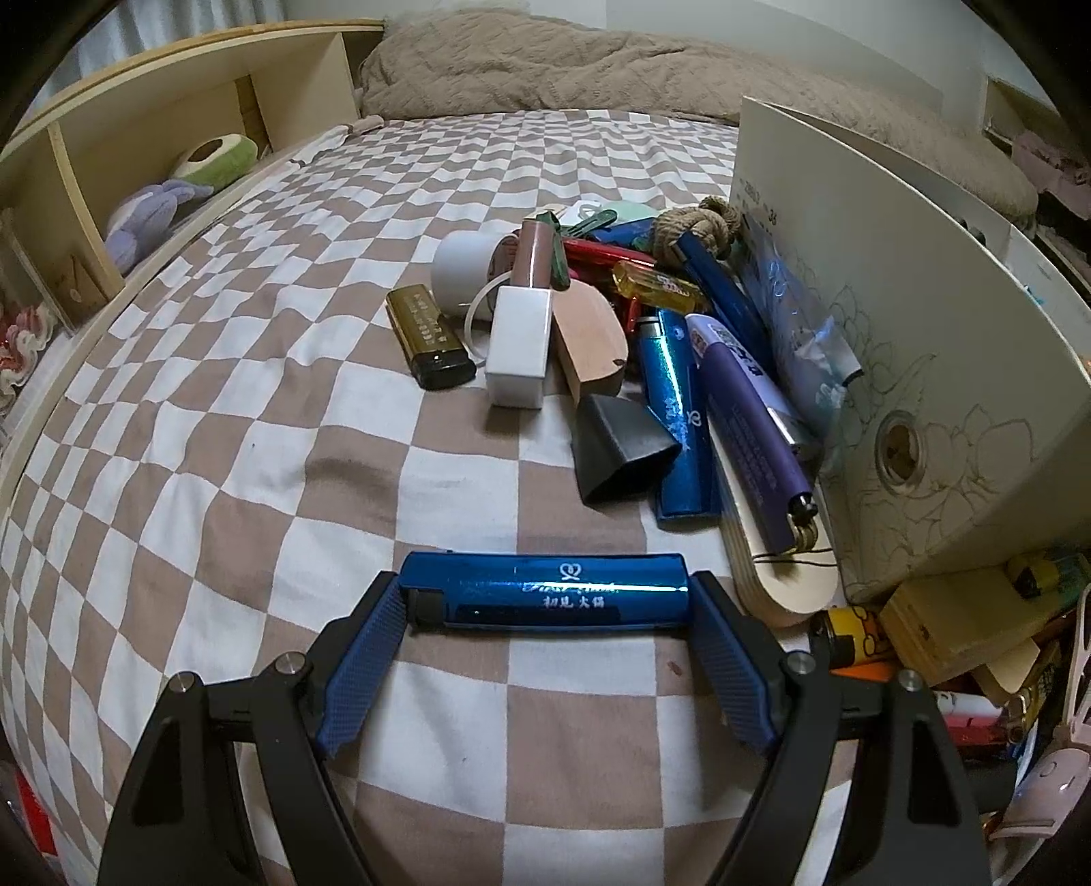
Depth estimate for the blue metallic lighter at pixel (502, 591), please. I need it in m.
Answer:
0.105 m
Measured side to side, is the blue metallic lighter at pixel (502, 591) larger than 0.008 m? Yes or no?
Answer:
Yes
